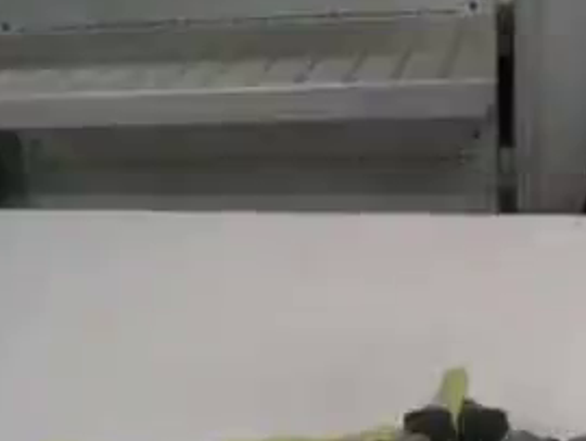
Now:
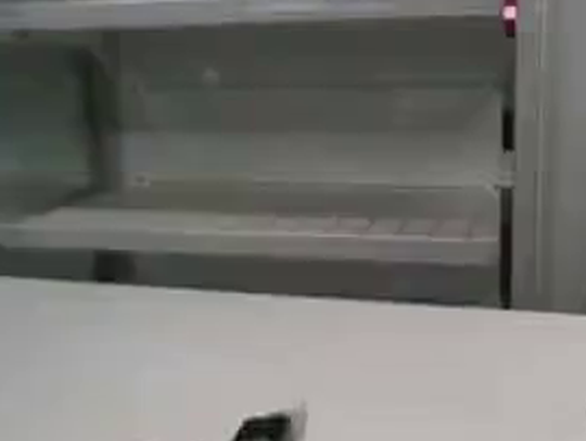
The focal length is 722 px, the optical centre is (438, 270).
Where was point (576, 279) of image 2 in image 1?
[576, 127]
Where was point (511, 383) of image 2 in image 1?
out of view
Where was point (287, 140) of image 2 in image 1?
out of view
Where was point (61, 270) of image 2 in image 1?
out of view
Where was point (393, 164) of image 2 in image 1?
out of view
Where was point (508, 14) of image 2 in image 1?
out of view
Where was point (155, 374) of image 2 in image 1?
out of view
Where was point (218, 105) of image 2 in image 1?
out of view
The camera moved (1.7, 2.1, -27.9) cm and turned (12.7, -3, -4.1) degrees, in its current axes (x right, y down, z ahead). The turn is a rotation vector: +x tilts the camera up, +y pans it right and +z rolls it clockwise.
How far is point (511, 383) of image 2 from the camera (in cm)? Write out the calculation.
Same point in image 1: out of view, so can't triangulate
Depth ≈ 48.3 cm
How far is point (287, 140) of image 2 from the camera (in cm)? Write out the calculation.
Same point in image 1: out of view, so can't triangulate
Depth ≈ 149.2 cm
